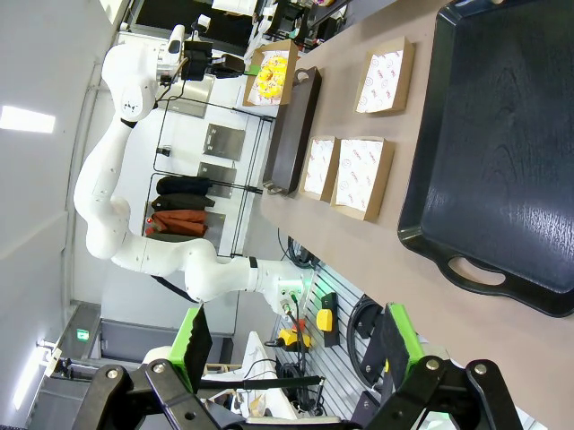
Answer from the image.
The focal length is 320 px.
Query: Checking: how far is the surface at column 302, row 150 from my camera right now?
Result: About 88.5 centimetres.
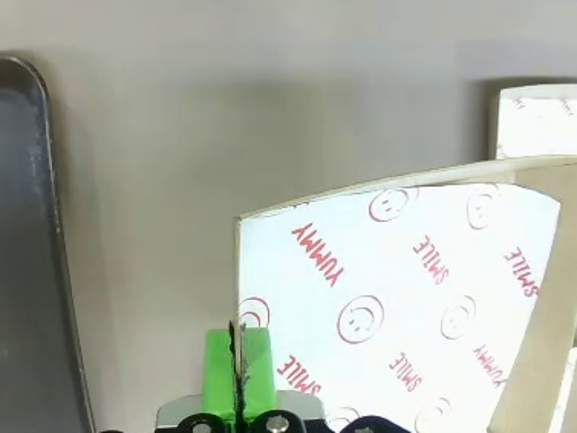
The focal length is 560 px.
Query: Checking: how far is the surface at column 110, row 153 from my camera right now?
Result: About 33.5 centimetres.
